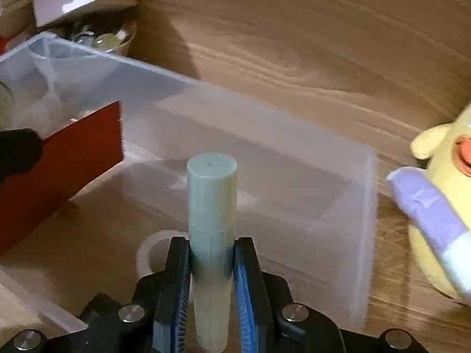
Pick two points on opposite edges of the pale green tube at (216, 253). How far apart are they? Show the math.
True span ≈ 1.4 cm
Edges: (191, 253), (233, 253)
Span in the image = 233 − 191 = 42 px
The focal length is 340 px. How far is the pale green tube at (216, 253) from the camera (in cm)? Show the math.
Depth = focal length × true span / span in the image = 340 × 1.4 / 42 = 11.3 cm
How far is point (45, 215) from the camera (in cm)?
20.0
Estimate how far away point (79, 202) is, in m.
0.222
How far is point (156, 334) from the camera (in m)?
0.070
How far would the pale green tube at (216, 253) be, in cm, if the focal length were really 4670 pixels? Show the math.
Depth = focal length × true span / span in the image = 4670 × 1.4 / 42 = 155.7 cm
